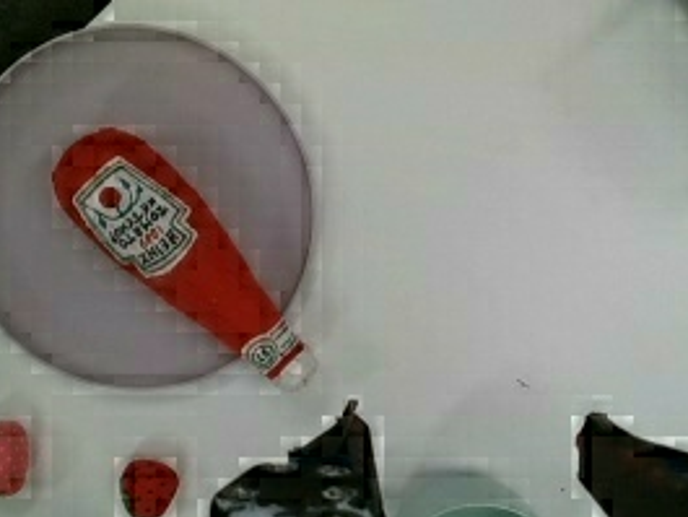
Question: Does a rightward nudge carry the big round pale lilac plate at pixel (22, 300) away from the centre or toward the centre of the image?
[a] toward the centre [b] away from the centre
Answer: [a] toward the centre

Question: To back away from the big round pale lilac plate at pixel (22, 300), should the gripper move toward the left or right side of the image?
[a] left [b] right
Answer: [b] right

